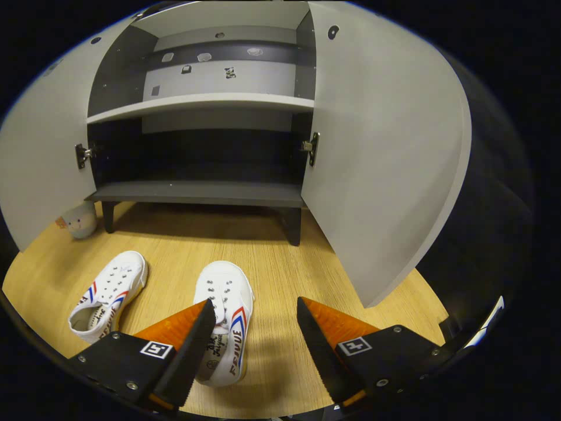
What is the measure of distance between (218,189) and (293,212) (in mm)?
163

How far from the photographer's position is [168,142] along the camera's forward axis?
1.655 ft

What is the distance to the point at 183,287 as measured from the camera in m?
0.263

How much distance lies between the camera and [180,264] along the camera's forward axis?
1.027ft

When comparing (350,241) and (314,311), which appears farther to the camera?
(350,241)

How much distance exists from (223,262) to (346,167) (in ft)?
0.810

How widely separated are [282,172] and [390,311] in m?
0.460

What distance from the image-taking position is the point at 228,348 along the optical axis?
147 millimetres

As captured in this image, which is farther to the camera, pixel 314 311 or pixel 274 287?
pixel 274 287

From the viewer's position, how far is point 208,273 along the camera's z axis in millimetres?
260

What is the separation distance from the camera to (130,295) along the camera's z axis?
0.188 metres

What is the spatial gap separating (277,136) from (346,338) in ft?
1.988

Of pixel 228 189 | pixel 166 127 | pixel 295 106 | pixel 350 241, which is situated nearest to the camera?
pixel 350 241

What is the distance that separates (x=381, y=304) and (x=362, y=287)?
0.683 feet

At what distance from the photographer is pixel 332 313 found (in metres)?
0.109

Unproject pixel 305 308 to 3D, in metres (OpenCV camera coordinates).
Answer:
(0.022, 0.084, 0.123)

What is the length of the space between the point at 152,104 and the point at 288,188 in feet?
1.088

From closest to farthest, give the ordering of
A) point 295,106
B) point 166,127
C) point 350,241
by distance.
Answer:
point 350,241, point 295,106, point 166,127

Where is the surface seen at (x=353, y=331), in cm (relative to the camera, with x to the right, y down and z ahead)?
(4.7, 8.0, 8.2)

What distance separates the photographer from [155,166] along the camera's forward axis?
45.9cm

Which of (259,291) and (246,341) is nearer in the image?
(246,341)

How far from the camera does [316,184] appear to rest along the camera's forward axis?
28.9 cm

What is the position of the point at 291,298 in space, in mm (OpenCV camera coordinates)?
(25, 170, 286)
